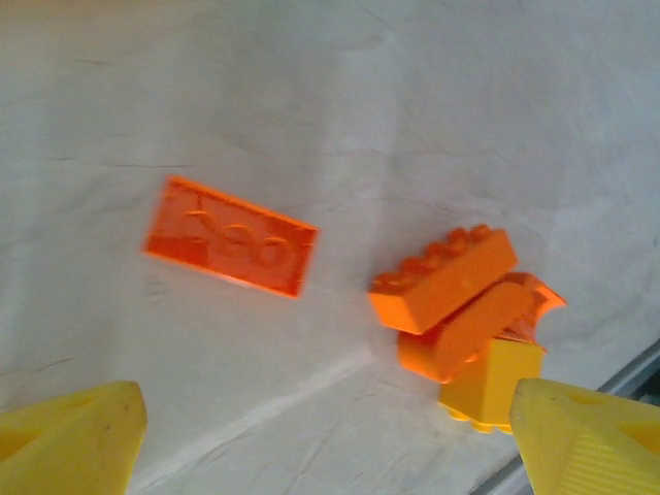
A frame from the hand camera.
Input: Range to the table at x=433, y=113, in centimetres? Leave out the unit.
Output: 21.2
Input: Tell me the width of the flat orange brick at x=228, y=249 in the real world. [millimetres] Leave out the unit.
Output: 31
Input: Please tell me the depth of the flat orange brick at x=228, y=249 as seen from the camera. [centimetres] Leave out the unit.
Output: 16.1
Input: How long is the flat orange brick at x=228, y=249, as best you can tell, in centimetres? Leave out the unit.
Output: 6.2
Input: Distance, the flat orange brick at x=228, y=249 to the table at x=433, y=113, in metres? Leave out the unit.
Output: 0.129
